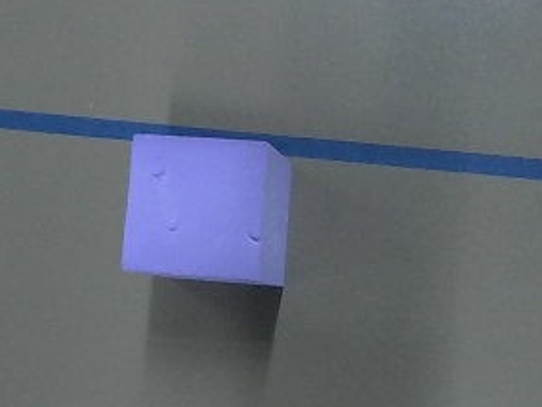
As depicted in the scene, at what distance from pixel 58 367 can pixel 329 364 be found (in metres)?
0.14

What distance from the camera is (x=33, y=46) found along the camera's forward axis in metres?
0.47

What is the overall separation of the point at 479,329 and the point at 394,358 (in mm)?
43

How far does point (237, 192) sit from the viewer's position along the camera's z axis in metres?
0.38

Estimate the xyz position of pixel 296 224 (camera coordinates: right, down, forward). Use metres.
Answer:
(0.013, 0.010, 0.435)

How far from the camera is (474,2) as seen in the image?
1.418 feet

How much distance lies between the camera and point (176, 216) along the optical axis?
0.39 metres

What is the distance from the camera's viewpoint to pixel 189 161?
1.270 ft

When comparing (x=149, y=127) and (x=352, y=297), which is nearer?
(x=352, y=297)

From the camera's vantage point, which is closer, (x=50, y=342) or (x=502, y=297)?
(x=502, y=297)

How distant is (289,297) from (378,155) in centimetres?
8.2

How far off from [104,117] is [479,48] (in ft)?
0.64

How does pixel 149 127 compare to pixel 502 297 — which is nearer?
pixel 502 297

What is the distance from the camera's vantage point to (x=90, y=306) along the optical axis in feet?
1.48

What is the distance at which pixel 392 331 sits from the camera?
0.42 m

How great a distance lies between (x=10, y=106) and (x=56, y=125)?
0.03 metres

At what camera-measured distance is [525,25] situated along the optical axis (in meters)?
0.43

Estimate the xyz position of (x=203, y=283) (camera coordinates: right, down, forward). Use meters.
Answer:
(-0.033, 0.040, 0.440)

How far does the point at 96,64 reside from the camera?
467mm

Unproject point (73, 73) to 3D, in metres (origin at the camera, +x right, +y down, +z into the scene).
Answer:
(-0.102, -0.067, 0.469)

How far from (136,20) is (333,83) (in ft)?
0.36
